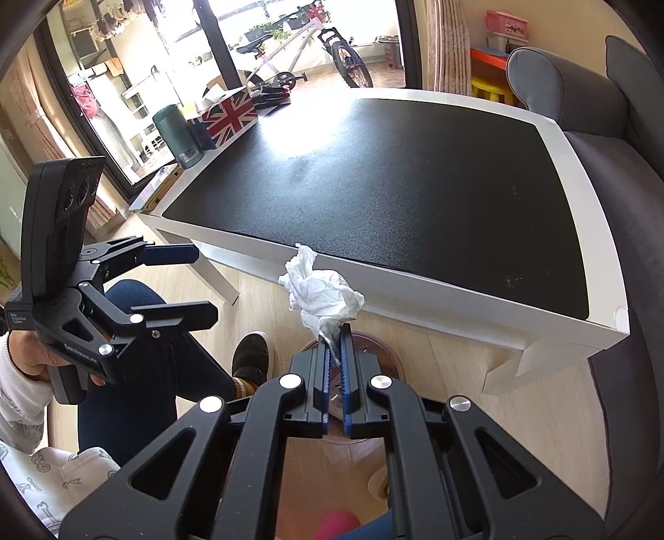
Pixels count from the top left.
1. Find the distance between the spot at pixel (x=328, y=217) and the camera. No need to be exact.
0.29 meters
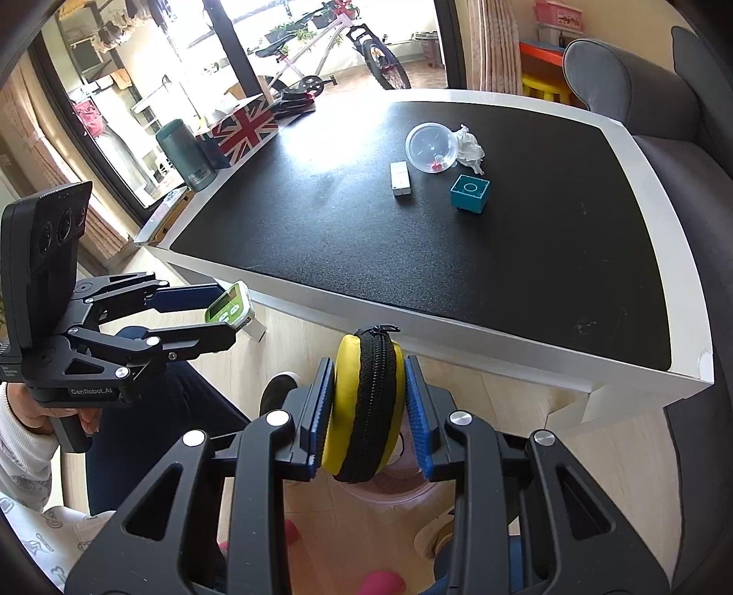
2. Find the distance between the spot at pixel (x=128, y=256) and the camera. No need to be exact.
1.45 meters
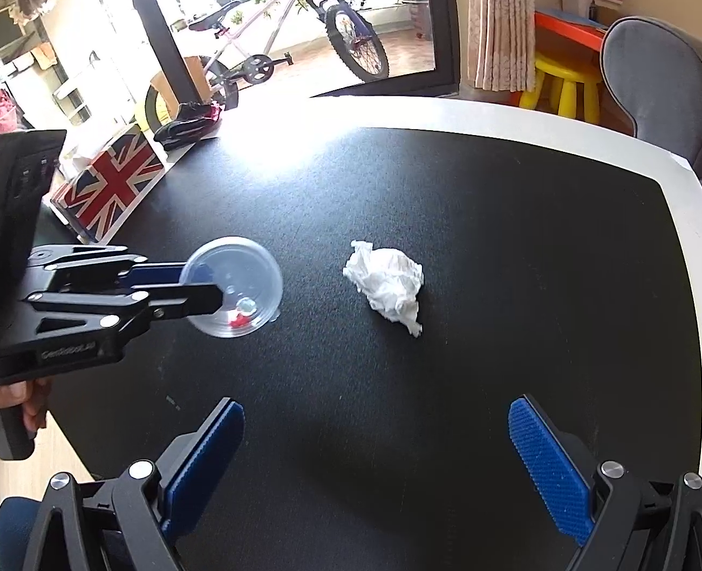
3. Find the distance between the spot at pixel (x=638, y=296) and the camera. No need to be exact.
0.17 meters
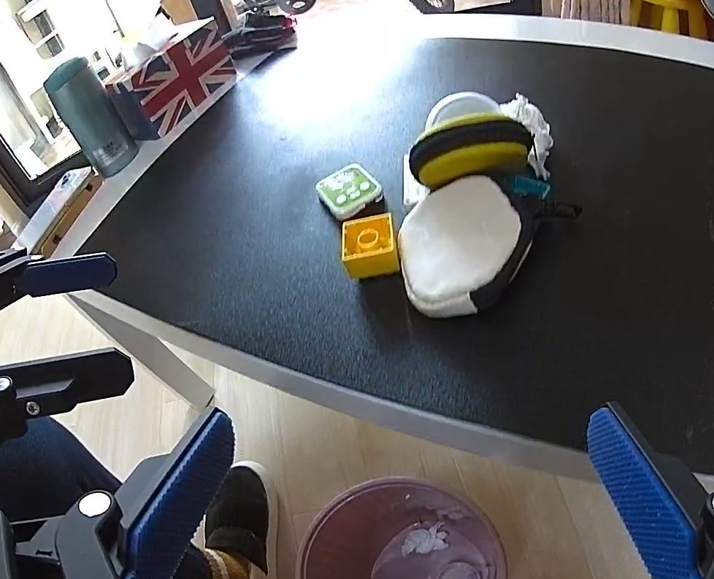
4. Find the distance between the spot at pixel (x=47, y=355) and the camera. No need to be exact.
1.04 meters
